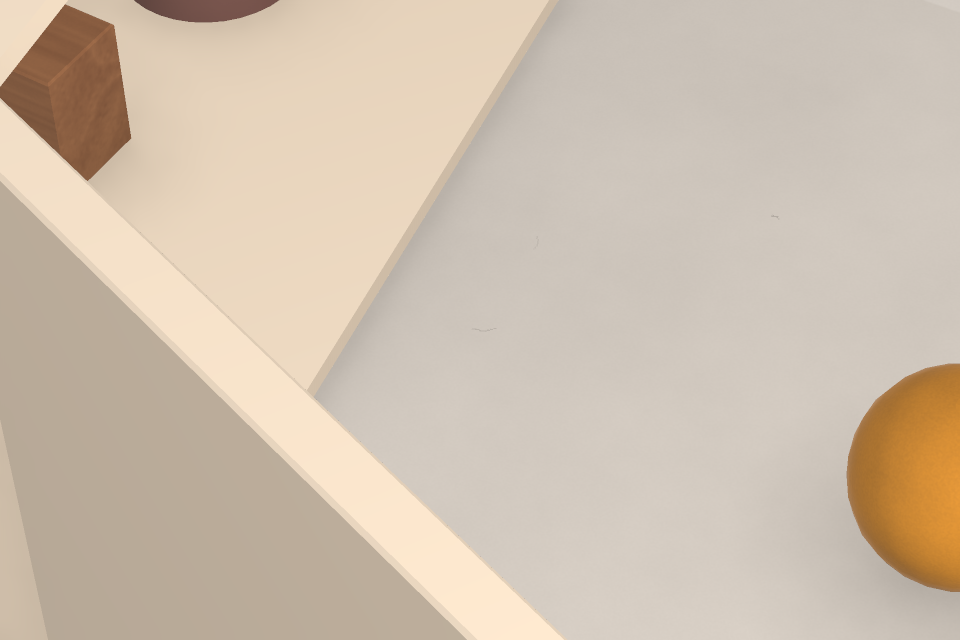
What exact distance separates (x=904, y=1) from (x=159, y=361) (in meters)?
0.48

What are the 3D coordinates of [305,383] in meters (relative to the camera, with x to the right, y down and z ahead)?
(-0.053, 0.019, 0.897)

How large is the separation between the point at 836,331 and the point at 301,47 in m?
0.21

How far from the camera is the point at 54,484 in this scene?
2.302ft

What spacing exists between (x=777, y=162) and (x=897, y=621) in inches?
7.42

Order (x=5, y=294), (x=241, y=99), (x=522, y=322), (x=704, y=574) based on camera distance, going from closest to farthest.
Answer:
(x=5, y=294) < (x=704, y=574) < (x=522, y=322) < (x=241, y=99)

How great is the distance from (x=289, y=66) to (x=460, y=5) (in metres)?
0.06

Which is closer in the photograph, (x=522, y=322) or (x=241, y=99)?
(x=522, y=322)

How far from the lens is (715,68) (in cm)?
99.9

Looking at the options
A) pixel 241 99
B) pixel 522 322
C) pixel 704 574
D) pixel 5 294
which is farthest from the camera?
pixel 241 99

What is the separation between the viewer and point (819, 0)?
1.02m

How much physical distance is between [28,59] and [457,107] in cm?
14.4

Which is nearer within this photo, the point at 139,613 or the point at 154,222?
the point at 139,613

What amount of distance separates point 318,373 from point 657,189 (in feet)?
0.44

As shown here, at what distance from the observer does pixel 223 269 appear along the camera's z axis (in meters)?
0.93

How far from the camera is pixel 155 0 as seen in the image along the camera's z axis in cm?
101.0

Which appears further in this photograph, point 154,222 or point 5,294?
point 154,222

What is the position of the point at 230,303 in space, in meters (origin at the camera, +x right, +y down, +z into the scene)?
(-0.077, -0.005, 0.920)

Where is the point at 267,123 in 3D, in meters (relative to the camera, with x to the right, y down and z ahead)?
(-0.070, -0.065, 0.976)

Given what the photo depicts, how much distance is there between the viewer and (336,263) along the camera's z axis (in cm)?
93.1

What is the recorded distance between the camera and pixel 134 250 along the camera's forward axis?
0.61m

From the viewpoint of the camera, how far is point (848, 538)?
33.85 inches

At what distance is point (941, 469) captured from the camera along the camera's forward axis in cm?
80.6
